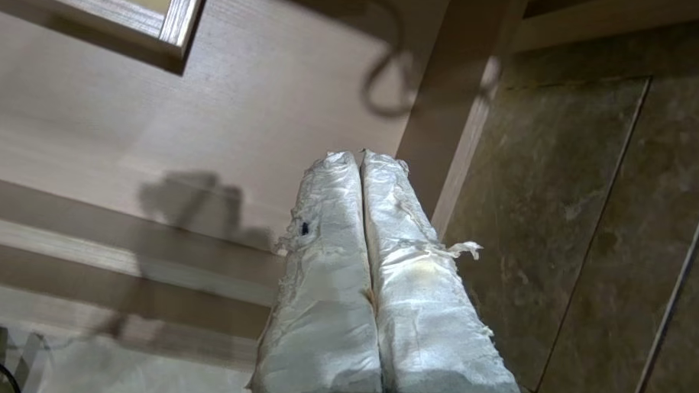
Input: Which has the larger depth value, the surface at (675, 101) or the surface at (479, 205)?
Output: The surface at (479, 205) lies farther out.
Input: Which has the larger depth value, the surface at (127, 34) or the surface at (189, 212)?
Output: The surface at (189, 212) lies farther out.
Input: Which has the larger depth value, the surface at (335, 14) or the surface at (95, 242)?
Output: The surface at (335, 14) lies farther out.
